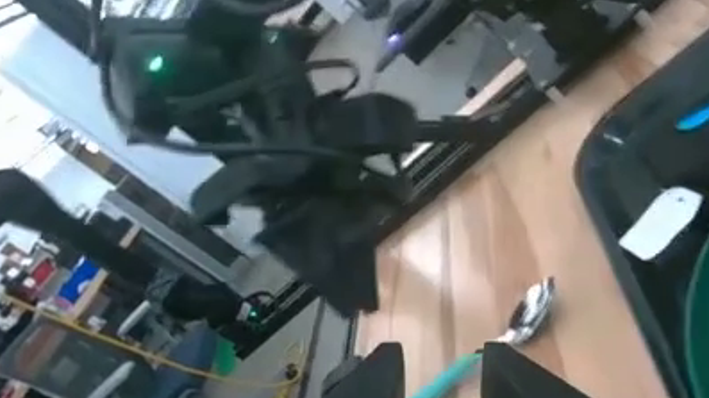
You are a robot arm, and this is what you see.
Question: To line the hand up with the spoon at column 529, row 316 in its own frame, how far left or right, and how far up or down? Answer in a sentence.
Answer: The in-plane displacement from the gripper axis to the spoon at column 529, row 316 amounts to 3.7 inches to the right and 5.1 inches down.

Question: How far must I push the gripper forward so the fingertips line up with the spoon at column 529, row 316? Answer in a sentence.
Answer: Moving straight along its axis, the tool tip reaches the level of the spoon at column 529, row 316 after 11.3 inches.

